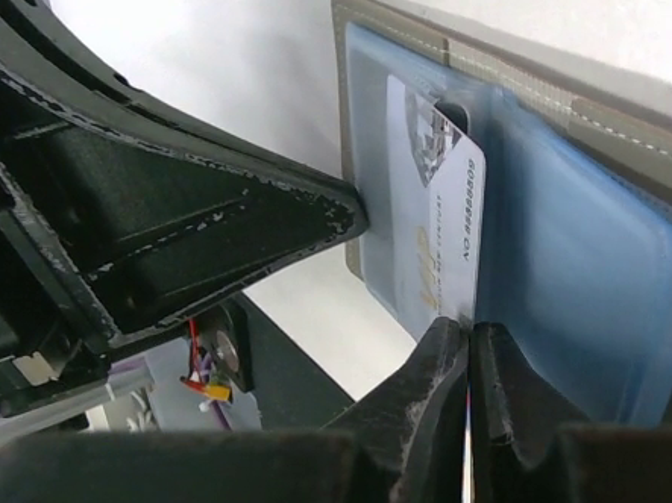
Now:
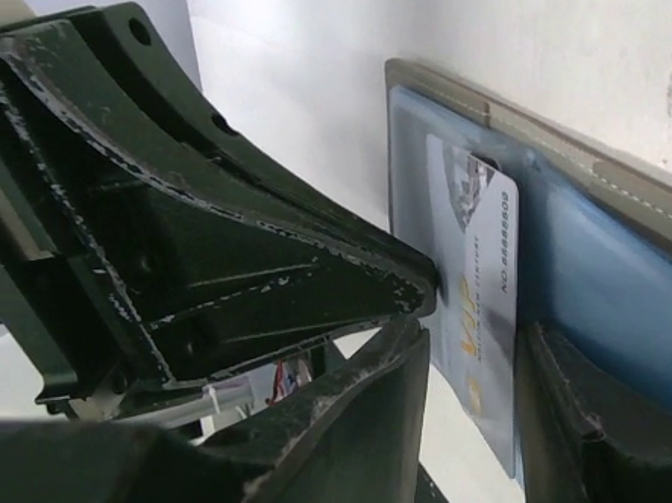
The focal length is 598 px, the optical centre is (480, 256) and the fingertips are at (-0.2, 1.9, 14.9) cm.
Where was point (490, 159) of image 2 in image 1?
[456, 107]
